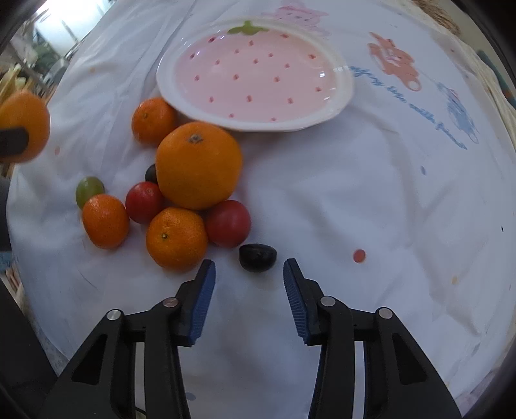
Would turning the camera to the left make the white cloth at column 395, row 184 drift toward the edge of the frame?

Yes.

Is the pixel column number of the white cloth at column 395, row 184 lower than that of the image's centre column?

No.

